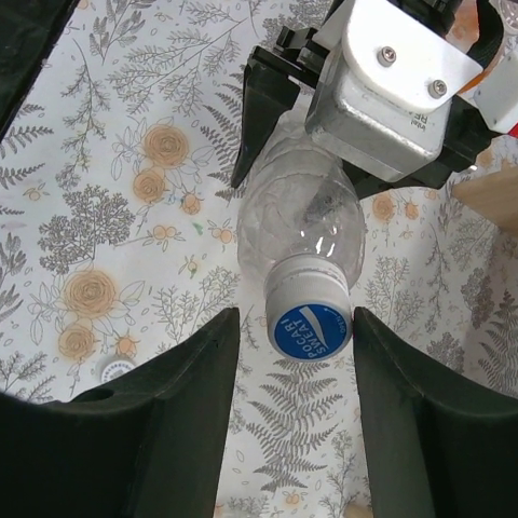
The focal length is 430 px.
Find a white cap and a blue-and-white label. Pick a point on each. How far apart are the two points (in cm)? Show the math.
White cap: pixel (307, 290), depth ≈ 14.3 cm
Blue-and-white label: pixel (312, 329), depth ≈ 14.5 cm
Difference in the image plane ≈ 1.4 cm
Depth difference = 14.5 − 14.3 = 0.2 cm
Total distance = √(difference in the image plane² + depth difference²) = √(1.4² + 0.2²) = 1.4 cm
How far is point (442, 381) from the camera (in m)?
0.08
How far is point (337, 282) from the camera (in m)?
0.15
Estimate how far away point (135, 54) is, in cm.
38.1
